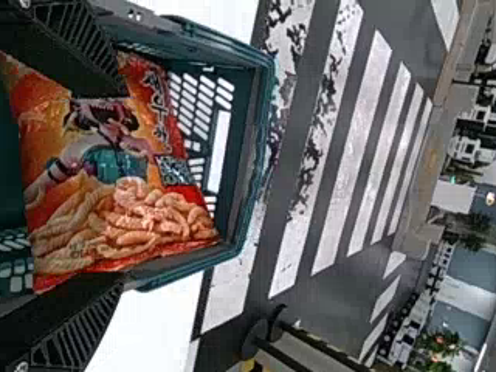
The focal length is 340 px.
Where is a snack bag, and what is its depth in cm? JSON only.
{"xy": [117, 210], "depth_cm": 25.9}
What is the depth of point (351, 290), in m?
4.568
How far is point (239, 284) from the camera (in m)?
2.169
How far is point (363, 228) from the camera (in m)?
4.136
